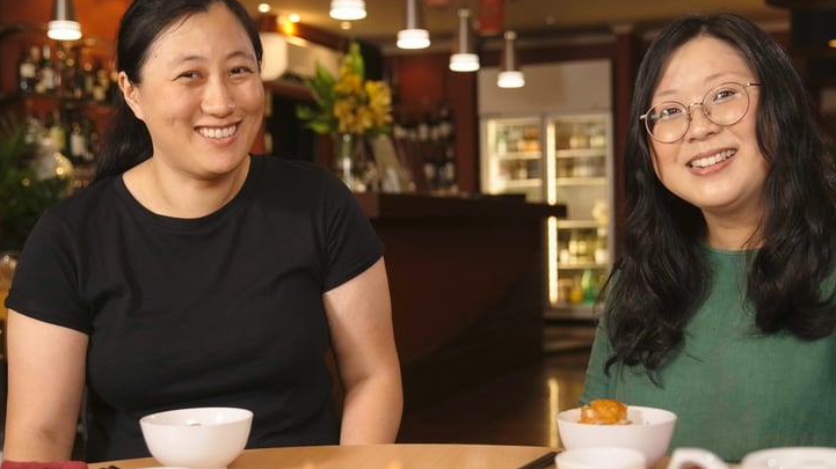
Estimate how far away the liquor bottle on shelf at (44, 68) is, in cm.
686.7
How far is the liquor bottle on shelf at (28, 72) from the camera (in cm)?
687.5
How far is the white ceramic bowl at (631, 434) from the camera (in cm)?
120.5
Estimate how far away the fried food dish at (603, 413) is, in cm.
125.0
